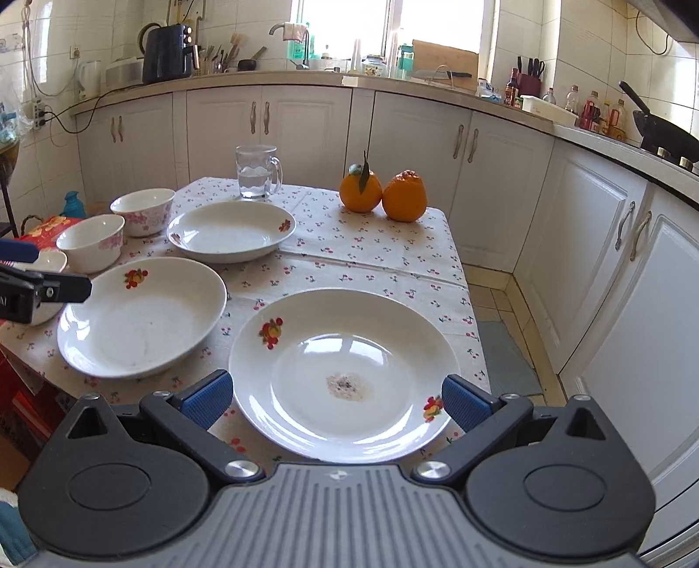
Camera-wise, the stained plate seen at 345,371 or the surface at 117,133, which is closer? the stained plate seen at 345,371
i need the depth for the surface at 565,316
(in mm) approximately 885 mm
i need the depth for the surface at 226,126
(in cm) approximately 120.0 cm
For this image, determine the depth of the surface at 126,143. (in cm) approximately 127.6 cm
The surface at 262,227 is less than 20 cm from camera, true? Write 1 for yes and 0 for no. 0
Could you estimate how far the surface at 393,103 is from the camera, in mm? approximately 1059 mm
